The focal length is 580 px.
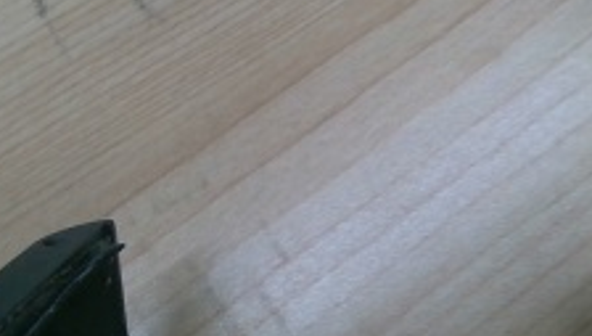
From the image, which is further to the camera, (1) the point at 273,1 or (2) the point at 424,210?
(1) the point at 273,1

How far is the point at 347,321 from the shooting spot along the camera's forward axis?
110 mm

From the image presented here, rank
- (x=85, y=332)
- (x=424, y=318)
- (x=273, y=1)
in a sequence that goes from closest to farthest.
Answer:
1. (x=85, y=332)
2. (x=424, y=318)
3. (x=273, y=1)

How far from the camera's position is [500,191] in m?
0.115

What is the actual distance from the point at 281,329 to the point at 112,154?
2.14 inches

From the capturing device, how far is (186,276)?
11.8 cm

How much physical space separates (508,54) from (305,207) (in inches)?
2.18

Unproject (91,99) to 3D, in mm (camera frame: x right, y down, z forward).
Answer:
(-47, -16, 134)

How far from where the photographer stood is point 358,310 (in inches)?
4.37

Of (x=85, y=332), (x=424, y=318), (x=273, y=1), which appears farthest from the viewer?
(x=273, y=1)

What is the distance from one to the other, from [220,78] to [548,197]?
0.075 m

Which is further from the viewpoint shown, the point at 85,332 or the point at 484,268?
the point at 484,268

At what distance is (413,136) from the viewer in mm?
121

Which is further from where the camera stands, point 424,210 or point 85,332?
point 424,210

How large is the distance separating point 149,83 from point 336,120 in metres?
0.044

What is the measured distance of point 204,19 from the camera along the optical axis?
138mm

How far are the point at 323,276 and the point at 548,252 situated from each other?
44mm

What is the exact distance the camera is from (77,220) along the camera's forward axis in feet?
0.413

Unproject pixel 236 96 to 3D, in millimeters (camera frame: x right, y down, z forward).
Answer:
(-13, -16, 130)

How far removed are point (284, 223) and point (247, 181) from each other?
1.3 centimetres

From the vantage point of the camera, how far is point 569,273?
108 millimetres

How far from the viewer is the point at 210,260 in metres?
0.118

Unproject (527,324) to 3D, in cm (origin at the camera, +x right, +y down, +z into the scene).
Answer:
(4.4, 3.0, 10.6)
